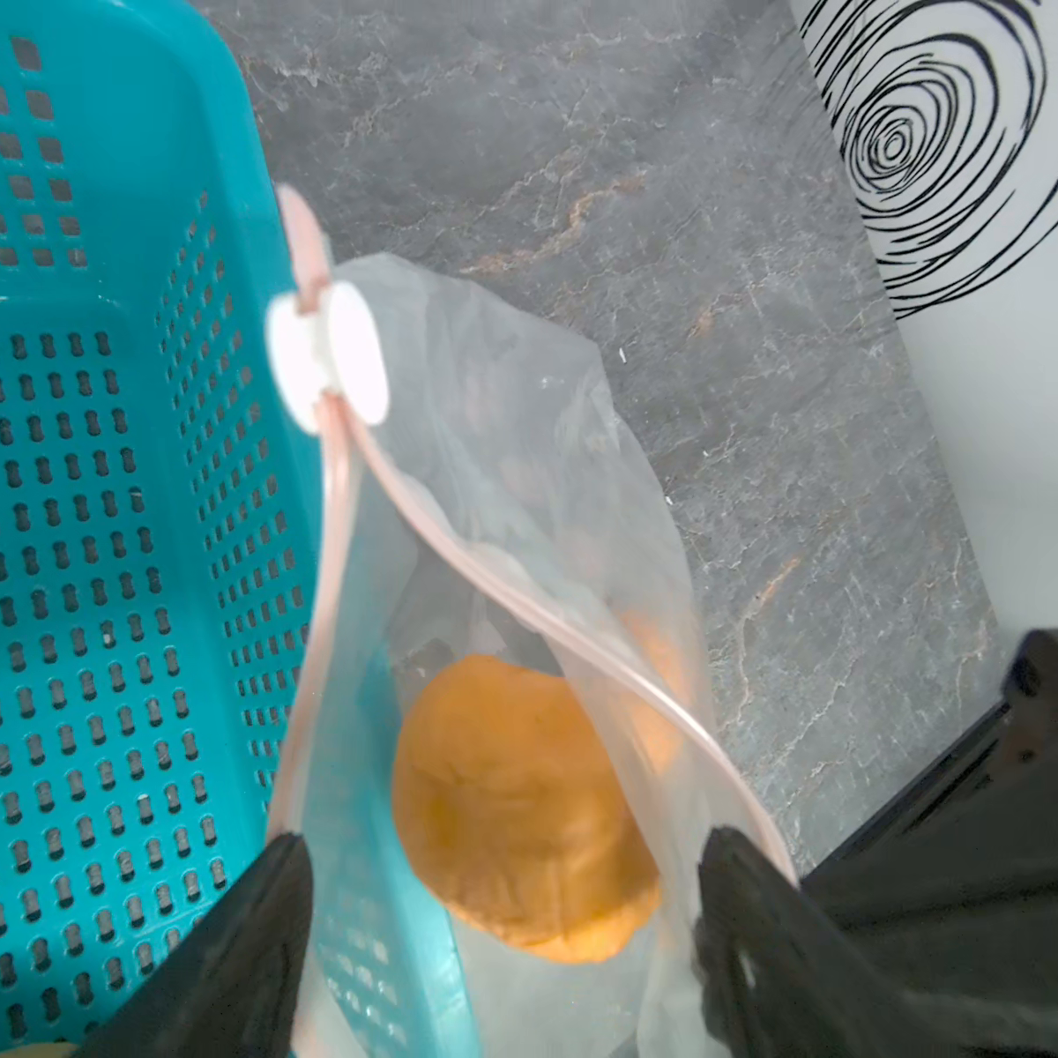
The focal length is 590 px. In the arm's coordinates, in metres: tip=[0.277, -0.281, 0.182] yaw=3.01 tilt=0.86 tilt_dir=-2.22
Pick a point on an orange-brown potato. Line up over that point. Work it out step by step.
Orange-brown potato: pixel (512, 807)
Spot straight below the gripper: (292, 765)
Gap right in the picture ≈ 0.017 m
Gap up in the picture ≈ 0.003 m
Picture right, in the arm's axes = (cos(yaw), sin(yaw)) = (cos(3.01), sin(3.01)) = (-0.991, 0.131)
Picture up, in the arm's axes = (-sin(yaw), cos(yaw)) = (-0.131, -0.991)
Move = gap right * picture right + gap up * picture up = 0.017 * (-0.991, 0.131) + 0.003 * (-0.131, -0.991) = (-0.017, -0.001) m
New position = tip + move = (0.277, -0.281) + (-0.017, -0.001) = (0.260, -0.282) m
Length of the move = sqrt((-0.017)^2 + (-0.001)^2) = 0.017 m
Lined up to begin with (within 0.02 m)? 0.017 < 0.02, so yes
